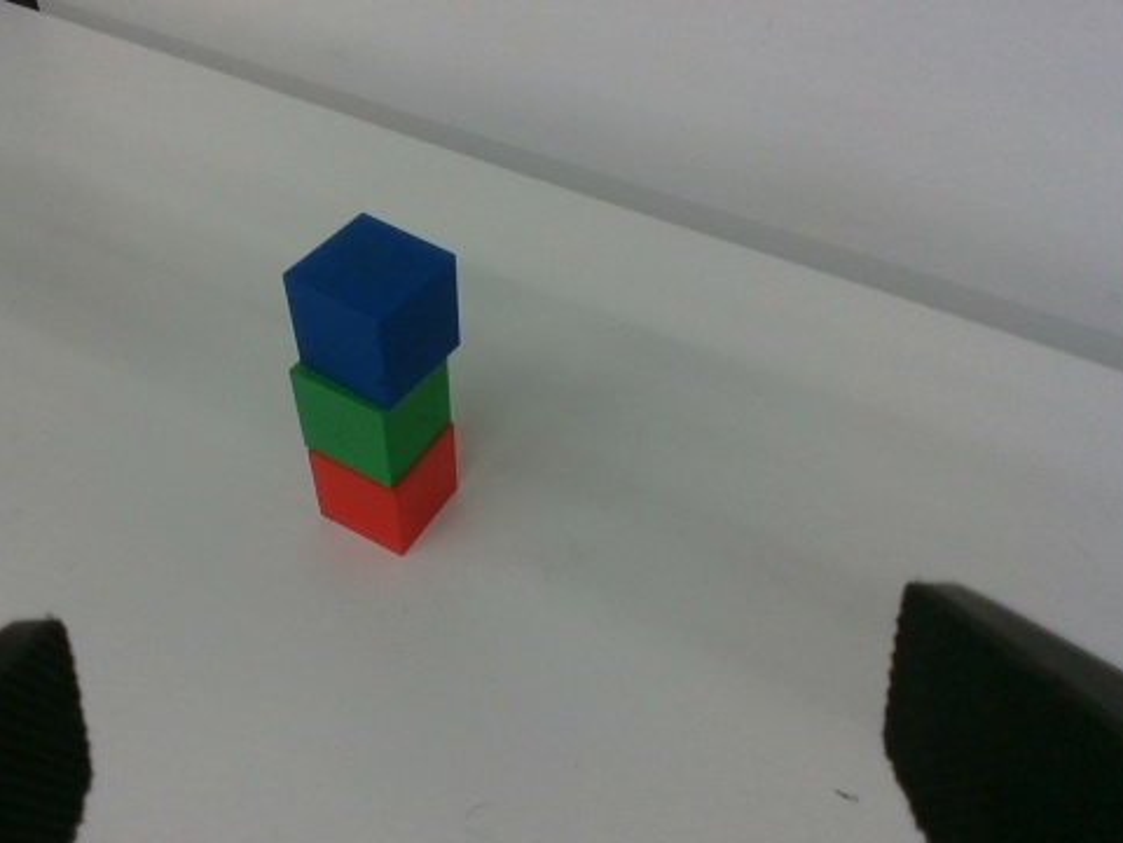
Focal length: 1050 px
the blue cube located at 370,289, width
7.4 centimetres
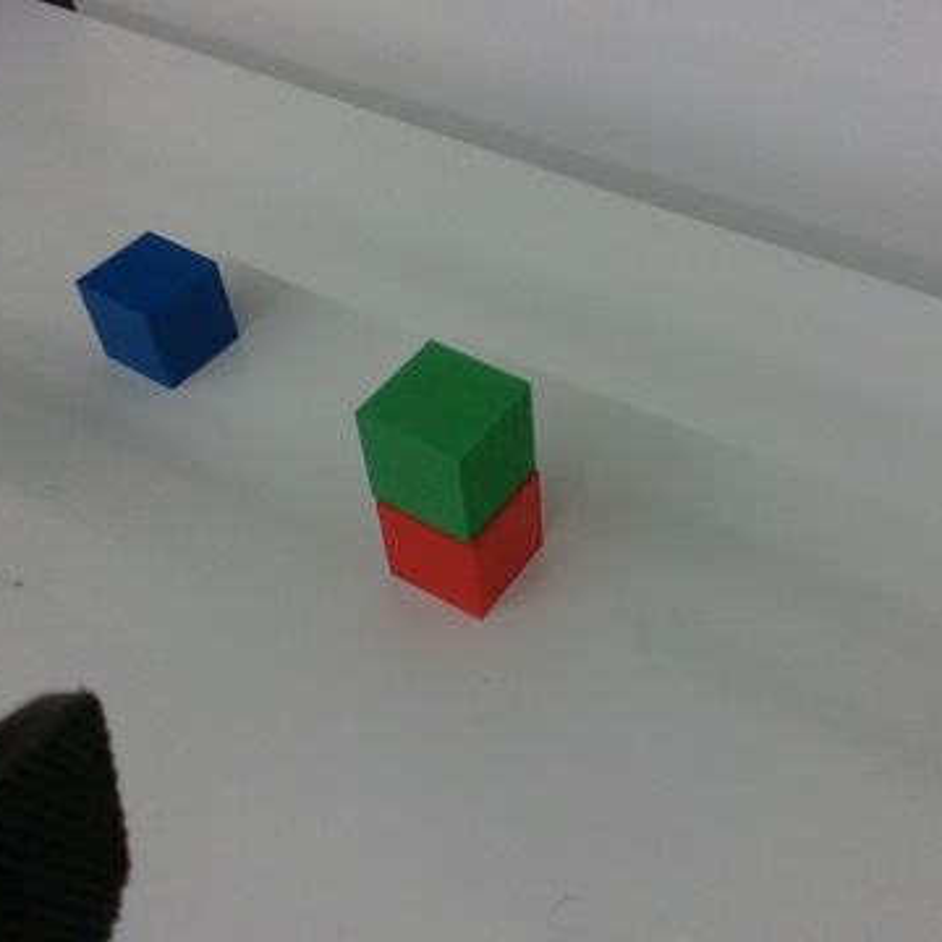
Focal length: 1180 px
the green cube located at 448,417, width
7.1 centimetres
